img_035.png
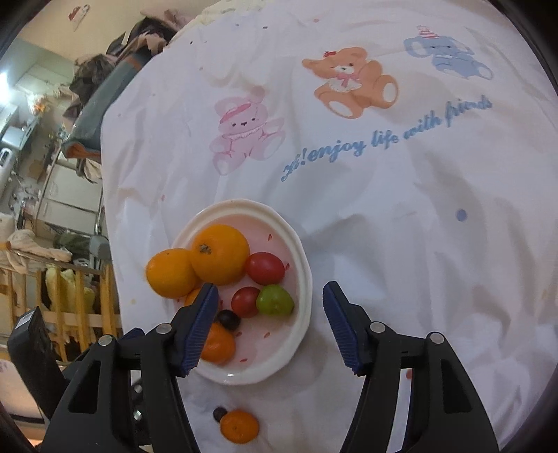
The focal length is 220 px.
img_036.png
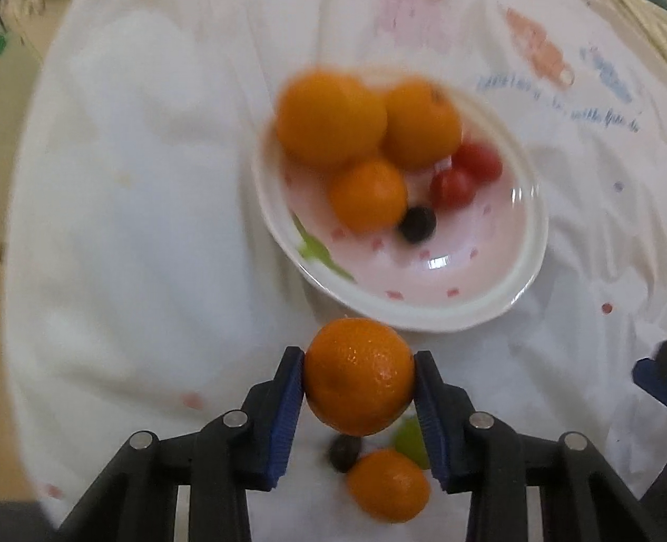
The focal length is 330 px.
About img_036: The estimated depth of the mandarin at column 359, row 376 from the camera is 4.1 inches.
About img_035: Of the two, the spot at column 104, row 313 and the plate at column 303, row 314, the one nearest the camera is the plate at column 303, row 314.
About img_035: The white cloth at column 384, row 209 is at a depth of 6.2 inches.
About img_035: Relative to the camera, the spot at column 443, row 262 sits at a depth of 5.0 inches.
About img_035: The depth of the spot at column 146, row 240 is 12.0 inches.
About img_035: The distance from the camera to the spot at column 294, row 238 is 7.2 inches.
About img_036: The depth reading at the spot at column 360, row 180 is 6.8 inches.
